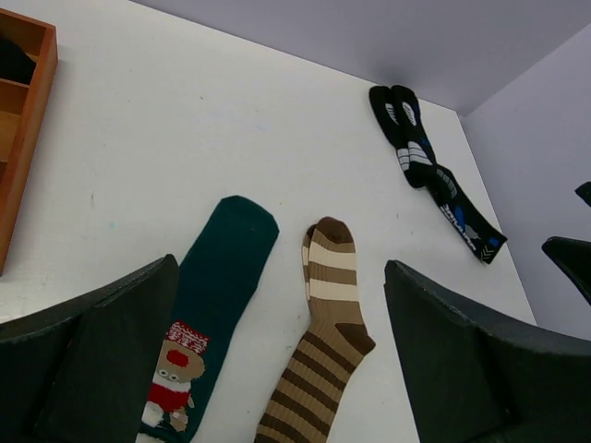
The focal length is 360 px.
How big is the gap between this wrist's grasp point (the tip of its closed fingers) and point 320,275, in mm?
321

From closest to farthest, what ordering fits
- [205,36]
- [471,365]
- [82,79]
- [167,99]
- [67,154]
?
[471,365] → [67,154] → [82,79] → [167,99] → [205,36]

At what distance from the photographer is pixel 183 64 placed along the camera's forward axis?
50.3 centimetres

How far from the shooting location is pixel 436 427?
3.74 inches

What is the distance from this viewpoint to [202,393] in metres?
0.342

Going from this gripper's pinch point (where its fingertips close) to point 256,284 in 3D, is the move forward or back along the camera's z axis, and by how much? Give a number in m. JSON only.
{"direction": "forward", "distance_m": 0.266}

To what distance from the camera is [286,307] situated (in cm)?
43.1

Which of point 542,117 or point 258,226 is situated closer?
point 258,226

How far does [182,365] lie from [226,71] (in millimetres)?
412

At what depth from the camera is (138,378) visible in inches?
4.48

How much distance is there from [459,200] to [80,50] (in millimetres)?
631

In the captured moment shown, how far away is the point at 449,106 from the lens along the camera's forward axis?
0.823 meters

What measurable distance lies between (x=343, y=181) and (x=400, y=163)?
0.491 feet

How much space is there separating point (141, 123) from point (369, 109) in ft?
1.363

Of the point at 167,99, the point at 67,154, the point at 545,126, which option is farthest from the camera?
the point at 545,126

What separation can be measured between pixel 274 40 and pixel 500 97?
52.5cm

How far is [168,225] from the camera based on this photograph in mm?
401

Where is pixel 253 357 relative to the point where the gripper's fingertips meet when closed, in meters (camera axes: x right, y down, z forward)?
(-0.038, 0.126, 0.239)

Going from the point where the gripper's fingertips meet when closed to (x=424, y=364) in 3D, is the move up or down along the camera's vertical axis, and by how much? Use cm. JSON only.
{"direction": "down", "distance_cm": 2.3}

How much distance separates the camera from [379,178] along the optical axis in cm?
60.8

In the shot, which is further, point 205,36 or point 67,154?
point 205,36

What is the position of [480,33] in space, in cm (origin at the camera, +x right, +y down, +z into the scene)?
(33.7, -34.4, 64.5)

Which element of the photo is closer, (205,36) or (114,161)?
(114,161)

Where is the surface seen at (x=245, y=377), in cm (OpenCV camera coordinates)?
(-5.1, 16.1, 37.6)

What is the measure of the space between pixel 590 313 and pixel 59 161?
82.1 centimetres

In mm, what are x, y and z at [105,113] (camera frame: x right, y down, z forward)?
(-220, -129, 418)

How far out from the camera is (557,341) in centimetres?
7.1
